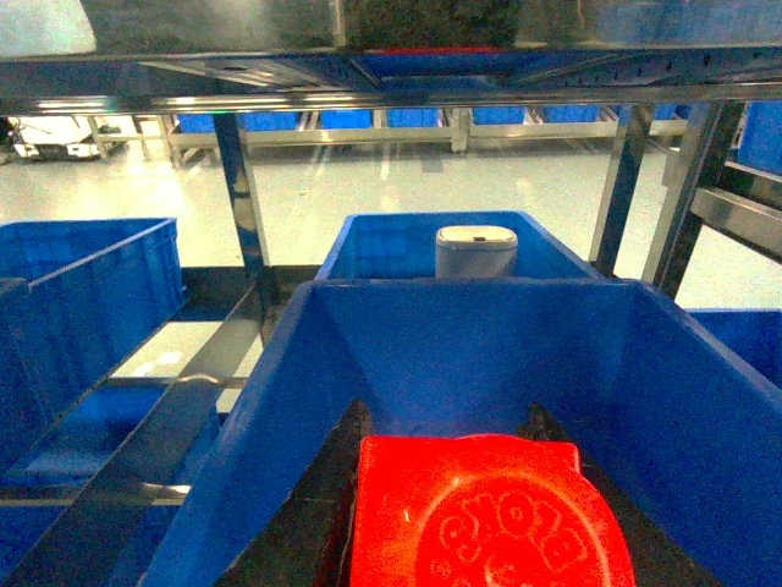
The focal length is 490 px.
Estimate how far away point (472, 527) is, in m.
0.06
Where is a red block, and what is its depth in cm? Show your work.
Location: (483, 515)
Edge pixels: (354, 510), (611, 510)
Size in pixels = 611 - 354 = 257 px
True size ≈ 3.3 cm
Distance from the camera = focal length × true size / size in pixels = 490 × 3.3 / 257 = 6.3 cm
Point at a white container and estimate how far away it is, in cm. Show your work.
Location: (477, 251)
Edge pixels: (435, 251), (517, 251)
Size in pixels = 517 - 435 = 82 px
True size ≈ 13.3 cm
Distance from the camera = focal length × true size / size in pixels = 490 × 13.3 / 82 = 79.5 cm
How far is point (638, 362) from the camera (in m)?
0.48
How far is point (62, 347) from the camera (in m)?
0.60
